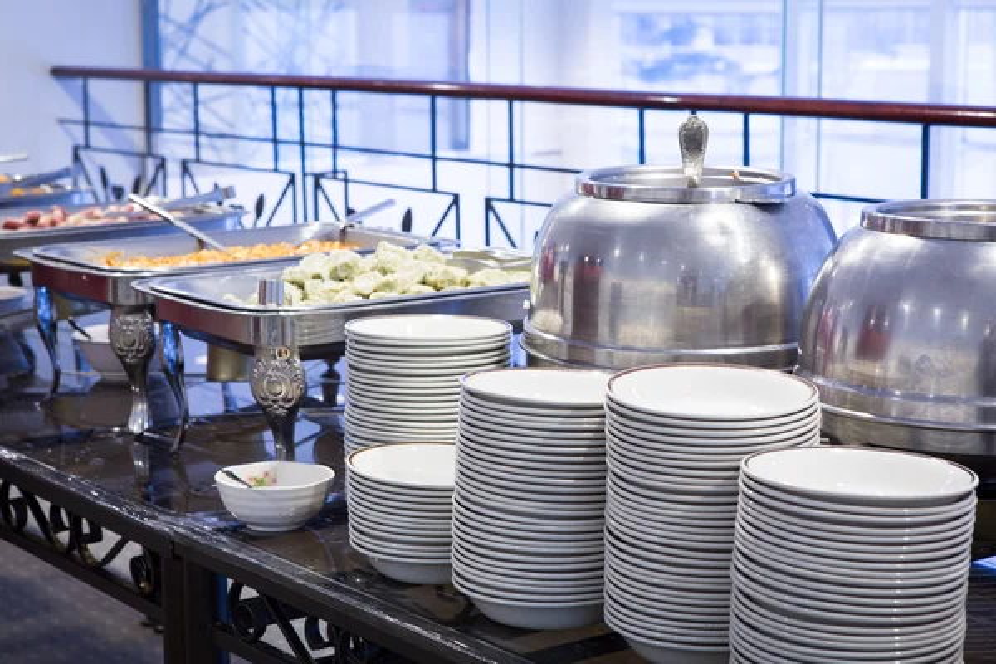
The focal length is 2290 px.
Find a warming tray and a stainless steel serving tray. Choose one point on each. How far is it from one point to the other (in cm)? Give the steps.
Warming tray: pixel (294, 327), depth ≈ 261.7 cm
Stainless steel serving tray: pixel (118, 283), depth ≈ 293.0 cm
Offset across the image ≈ 25.9 cm
Depth offset = 293.0 − 261.7 = 31.3 cm
Straight-line distance = √(offset across the image² + depth offset²) = √(25.9² + 31.3²) = 40.6 cm
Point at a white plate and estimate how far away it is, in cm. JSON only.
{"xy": [862, 475], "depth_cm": 194.5}
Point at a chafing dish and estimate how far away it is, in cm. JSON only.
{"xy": [136, 306], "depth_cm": 293.5}
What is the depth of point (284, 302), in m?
2.662
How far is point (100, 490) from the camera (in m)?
2.567
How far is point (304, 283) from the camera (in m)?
2.769
